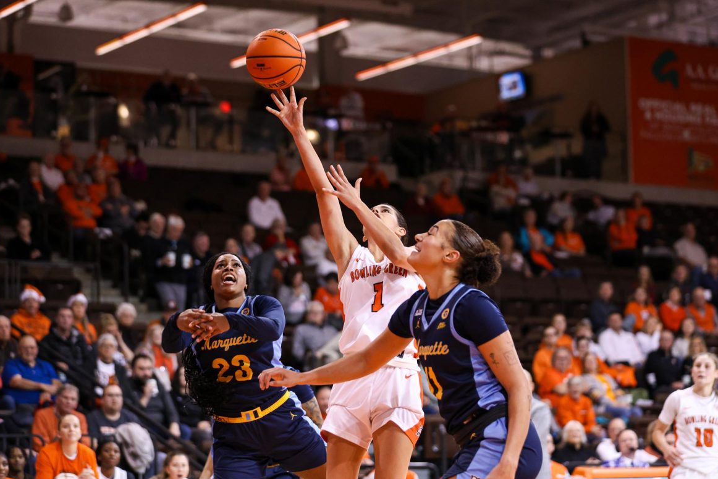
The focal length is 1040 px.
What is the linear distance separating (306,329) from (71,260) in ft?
12.8

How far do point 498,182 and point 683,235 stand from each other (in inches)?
149

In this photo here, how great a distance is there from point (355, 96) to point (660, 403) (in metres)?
10.9

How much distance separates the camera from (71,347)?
1133cm

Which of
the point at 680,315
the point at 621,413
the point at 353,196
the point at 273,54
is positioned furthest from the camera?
the point at 680,315

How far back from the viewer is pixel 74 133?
713 inches

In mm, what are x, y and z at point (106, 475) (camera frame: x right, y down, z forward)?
(-2192, 2050, 9023)

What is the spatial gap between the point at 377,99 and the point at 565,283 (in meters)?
12.6

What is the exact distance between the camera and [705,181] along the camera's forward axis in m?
23.7

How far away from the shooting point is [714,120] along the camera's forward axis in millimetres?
23967

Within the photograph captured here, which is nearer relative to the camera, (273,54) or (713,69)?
(273,54)

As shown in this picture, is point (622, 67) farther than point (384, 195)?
Yes

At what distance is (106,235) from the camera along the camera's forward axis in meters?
14.7

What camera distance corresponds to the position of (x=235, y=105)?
2040cm

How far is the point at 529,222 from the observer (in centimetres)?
1821

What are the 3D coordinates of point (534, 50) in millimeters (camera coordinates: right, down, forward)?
(4752, -5112, 28188)

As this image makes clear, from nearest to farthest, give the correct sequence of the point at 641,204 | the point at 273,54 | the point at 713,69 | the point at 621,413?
the point at 273,54
the point at 621,413
the point at 641,204
the point at 713,69

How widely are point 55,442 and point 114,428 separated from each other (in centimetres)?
100

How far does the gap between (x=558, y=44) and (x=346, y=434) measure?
24249mm

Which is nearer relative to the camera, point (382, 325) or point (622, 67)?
point (382, 325)

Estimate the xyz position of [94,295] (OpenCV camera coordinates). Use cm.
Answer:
(-370, 78, 1455)

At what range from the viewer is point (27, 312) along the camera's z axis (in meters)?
11.7

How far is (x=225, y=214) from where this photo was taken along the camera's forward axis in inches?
661
